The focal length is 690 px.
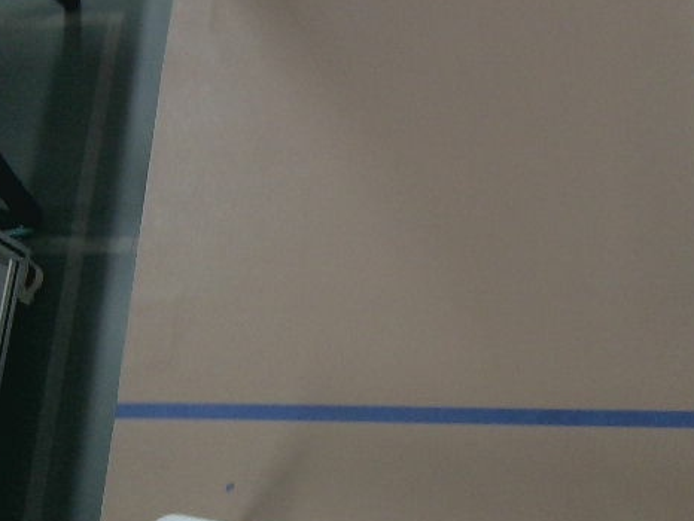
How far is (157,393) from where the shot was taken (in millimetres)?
460

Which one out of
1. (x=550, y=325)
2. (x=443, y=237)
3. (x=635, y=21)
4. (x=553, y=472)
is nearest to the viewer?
(x=553, y=472)

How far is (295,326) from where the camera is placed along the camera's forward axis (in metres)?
0.461

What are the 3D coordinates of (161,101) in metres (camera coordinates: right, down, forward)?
(-0.140, -0.120, 0.536)

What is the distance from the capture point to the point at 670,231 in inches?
17.57

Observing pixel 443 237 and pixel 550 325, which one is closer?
pixel 550 325

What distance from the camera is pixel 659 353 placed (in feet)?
1.383

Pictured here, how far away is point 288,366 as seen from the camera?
0.453 metres

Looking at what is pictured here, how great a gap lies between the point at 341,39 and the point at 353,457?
1.014 feet

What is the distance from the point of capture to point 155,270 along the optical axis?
19.28 inches

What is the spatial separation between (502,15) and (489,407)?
0.292 meters

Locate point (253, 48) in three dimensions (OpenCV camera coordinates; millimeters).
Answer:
(-71, -163, 540)

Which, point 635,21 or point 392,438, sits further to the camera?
point 635,21

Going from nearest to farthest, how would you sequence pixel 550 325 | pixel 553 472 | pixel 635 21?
1. pixel 553 472
2. pixel 550 325
3. pixel 635 21

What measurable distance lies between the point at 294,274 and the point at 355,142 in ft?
0.352

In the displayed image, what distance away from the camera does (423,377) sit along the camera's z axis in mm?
438

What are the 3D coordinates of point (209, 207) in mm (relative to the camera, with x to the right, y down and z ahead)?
(-98, -38, 500)

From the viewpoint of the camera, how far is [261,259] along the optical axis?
0.481 m

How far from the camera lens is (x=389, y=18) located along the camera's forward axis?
532 mm

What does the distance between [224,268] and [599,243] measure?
254 mm

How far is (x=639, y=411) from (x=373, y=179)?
232 millimetres

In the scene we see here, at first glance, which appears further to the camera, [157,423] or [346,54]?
[346,54]

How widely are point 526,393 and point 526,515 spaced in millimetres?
72
